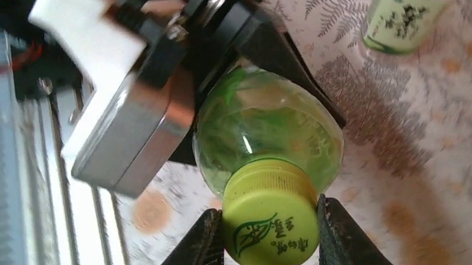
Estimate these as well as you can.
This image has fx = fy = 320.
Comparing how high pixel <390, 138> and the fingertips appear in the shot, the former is higher.
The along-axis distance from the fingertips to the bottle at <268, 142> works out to 3.3 centimeters.
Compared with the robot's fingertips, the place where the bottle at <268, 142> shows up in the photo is higher.
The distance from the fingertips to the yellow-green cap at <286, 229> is 2.4 centimeters.
